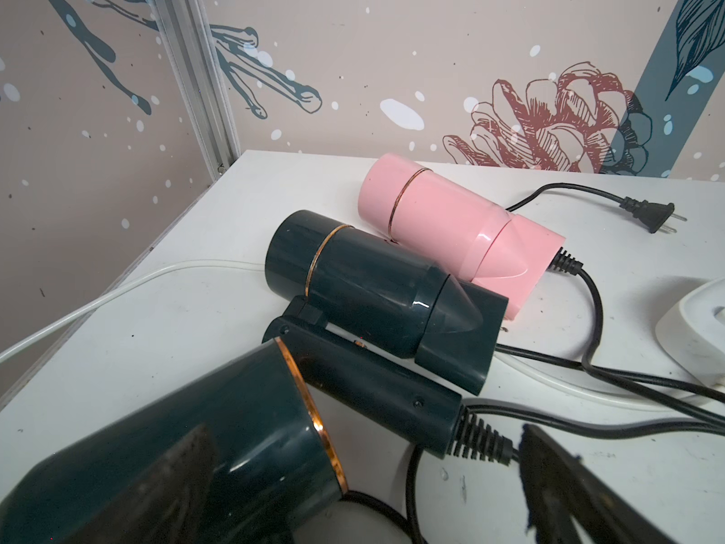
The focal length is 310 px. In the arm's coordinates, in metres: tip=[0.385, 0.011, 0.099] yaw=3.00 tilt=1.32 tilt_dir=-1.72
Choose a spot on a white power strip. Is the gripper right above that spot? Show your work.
White power strip: pixel (712, 335)
Going straight down, the gripper lands at: (363, 515)
Offset right in the picture ≈ 0.223 m
Offset up in the picture ≈ 0.080 m
Picture right, in the arm's axes = (cos(yaw), sin(yaw)) = (cos(3.00), sin(3.00)) = (-0.990, 0.141)
Picture up, in the arm's axes = (-sin(yaw), cos(yaw)) = (-0.141, -0.990)
Move = offset right × picture right + offset up × picture up = 0.223 × (-0.990, 0.141) + 0.080 × (-0.141, -0.990) = (-0.232, -0.048) m
New position = tip + move = (0.385, 0.011) + (-0.232, -0.048) = (0.153, -0.037) m
Distance to move = √((-0.232)² + (-0.048)²) = 0.237 m
Lined up (within 0.02 m)? 0.237 ≥ 0.02, so no
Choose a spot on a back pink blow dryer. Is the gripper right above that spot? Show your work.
Back pink blow dryer: pixel (497, 250)
Going straight down, the gripper lands at: (363, 515)
Offset right in the picture ≈ 0.101 m
Offset up in the picture ≈ 0.141 m
Picture right, in the arm's axes = (cos(yaw), sin(yaw)) = (cos(3.00), sin(3.00)) = (-0.990, 0.141)
Picture up, in the arm's axes = (-sin(yaw), cos(yaw)) = (-0.141, -0.990)
Move = offset right × picture right + offset up × picture up = 0.101 × (-0.990, 0.141) + 0.141 × (-0.141, -0.990) = (-0.120, -0.125) m
New position = tip + move = (0.385, 0.011) + (-0.120, -0.125) = (0.265, -0.114) m
Distance to move = √((-0.120)² + (-0.125)²) = 0.173 m
Lined up (within 0.02 m)? 0.173 ≥ 0.02, so no
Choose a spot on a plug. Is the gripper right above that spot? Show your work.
Plug: pixel (651, 212)
Going straight down, the gripper lands at: (363, 515)
Offset right in the picture ≈ 0.288 m
Offset up in the picture ≈ 0.222 m
Picture right, in the arm's axes = (cos(yaw), sin(yaw)) = (cos(3.00), sin(3.00)) = (-0.990, 0.141)
Picture up, in the arm's axes = (-sin(yaw), cos(yaw)) = (-0.141, -0.990)
Move = offset right × picture right + offset up × picture up = 0.288 × (-0.990, 0.141) + 0.222 × (-0.141, -0.990) = (-0.316, -0.179) m
New position = tip + move = (0.385, 0.011) + (-0.316, -0.179) = (0.069, -0.168) m
Distance to move = √((-0.316)² + (-0.179)²) = 0.363 m
Lined up (within 0.02 m)? 0.363 ≥ 0.02, so no
